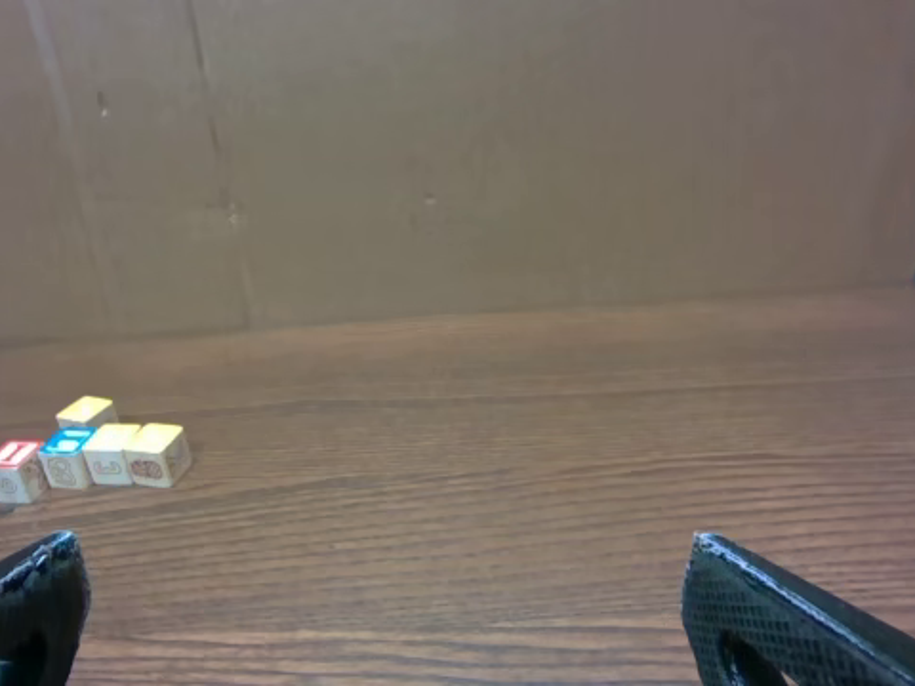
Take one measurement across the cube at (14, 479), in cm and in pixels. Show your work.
Real span ≈ 4.0 cm
Opposite edges: (6, 443), (20, 501)
Apparent span = √((20 − 6)² + (501 − 443)²) = 60 px
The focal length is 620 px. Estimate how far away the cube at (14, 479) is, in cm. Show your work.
Distance from the camera = focal length × real span ÷ apparent span = 620 × 4.0 ÷ 60 = 41.3 cm
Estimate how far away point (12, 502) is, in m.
0.417
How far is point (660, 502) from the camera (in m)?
0.363
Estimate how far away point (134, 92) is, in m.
0.553
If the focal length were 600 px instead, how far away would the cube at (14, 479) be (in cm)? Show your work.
Distance from the camera = focal length × real span ÷ apparent span = 600 × 4.0 ÷ 60 = 40.0 cm
